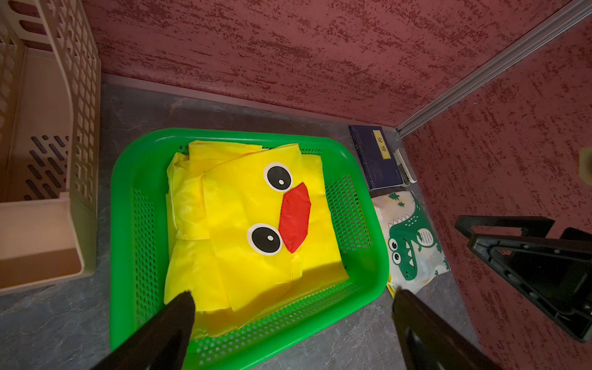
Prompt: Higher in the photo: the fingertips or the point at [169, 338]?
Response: the fingertips

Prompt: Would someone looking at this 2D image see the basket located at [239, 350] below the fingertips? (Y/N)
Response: Y

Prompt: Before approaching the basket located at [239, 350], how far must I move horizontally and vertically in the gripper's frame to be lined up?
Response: left 5.9 cm, then down 16.6 cm

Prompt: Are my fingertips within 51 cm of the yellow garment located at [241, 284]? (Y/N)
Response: Y

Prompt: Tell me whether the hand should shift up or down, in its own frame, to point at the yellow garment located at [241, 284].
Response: down

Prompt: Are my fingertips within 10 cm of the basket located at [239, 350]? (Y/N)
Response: N

